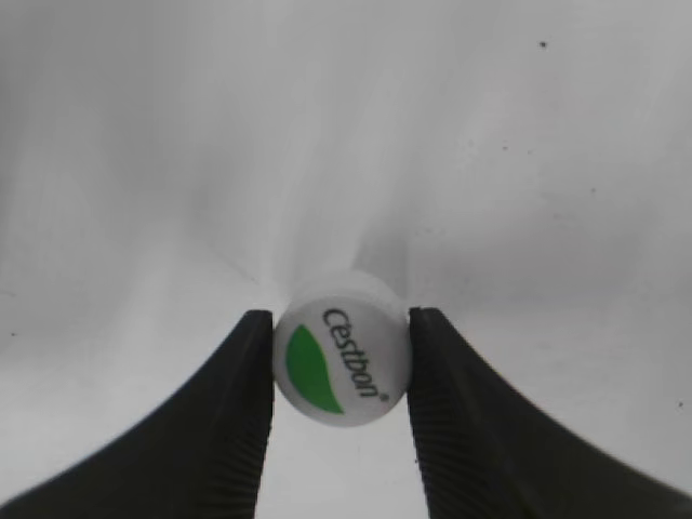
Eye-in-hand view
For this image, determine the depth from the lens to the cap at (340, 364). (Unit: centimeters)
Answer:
10.8 centimeters
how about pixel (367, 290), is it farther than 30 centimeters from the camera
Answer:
No
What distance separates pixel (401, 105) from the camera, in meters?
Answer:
0.120 meters
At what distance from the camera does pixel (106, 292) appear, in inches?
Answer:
5.3 inches
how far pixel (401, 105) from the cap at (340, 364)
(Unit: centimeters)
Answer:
5.9 centimeters
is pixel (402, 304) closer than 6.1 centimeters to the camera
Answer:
No
